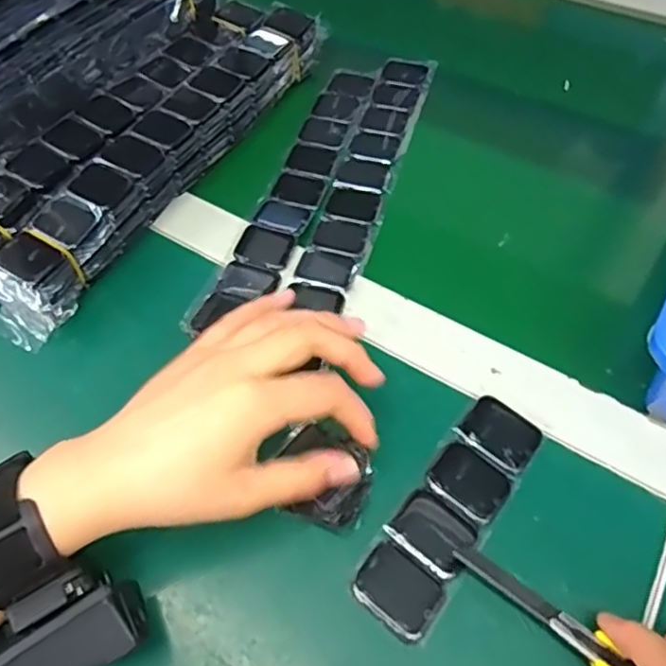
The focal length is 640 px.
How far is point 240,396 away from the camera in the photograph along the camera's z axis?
28.8 centimetres

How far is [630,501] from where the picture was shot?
14.02 inches

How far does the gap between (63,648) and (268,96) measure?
0.401m

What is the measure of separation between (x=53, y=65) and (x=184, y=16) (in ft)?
0.436

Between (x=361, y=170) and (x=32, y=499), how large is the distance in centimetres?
32.4

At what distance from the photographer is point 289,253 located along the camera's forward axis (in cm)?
43.3

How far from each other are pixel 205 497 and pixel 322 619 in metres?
0.088

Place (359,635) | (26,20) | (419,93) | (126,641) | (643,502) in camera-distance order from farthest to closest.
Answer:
(419,93)
(26,20)
(643,502)
(359,635)
(126,641)

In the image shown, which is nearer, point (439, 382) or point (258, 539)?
point (258, 539)

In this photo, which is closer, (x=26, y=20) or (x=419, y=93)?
(x=26, y=20)

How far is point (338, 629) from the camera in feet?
1.064

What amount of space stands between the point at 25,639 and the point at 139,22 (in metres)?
0.413

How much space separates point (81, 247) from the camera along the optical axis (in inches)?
15.58

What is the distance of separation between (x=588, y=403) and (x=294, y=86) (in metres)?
0.350

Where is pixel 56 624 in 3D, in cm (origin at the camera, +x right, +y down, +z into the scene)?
(-12.0, 12.4, 28.6)

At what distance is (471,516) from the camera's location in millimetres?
349

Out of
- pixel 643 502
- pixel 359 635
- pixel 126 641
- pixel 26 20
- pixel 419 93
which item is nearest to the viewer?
pixel 126 641

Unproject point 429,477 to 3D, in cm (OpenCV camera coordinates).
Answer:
(5.1, 7.5, 35.8)

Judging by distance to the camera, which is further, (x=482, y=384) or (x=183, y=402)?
(x=482, y=384)

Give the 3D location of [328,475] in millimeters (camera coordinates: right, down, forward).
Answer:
(-3, 67, 323)

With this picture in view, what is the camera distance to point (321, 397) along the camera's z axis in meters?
0.302

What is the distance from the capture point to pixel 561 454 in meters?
0.366

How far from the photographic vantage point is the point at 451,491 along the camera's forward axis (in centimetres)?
35.5
